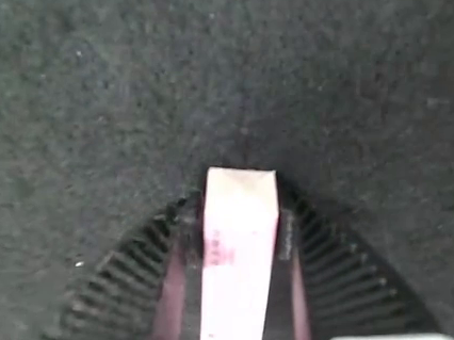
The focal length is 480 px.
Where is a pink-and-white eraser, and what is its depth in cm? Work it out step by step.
Position in the image: (236, 275)
Opposite edges: (201, 271), (270, 275)
Apparent size = sqrt((270 - 201)**2 + (275 - 271)**2) = 69 px
Actual size ~ 1.7 cm
Depth = focal length * actual size / apparent size = 480 * 1.7 / 69 = 11.8 cm
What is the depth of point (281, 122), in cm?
10.6
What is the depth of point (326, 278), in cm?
9.5
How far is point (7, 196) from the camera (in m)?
0.126
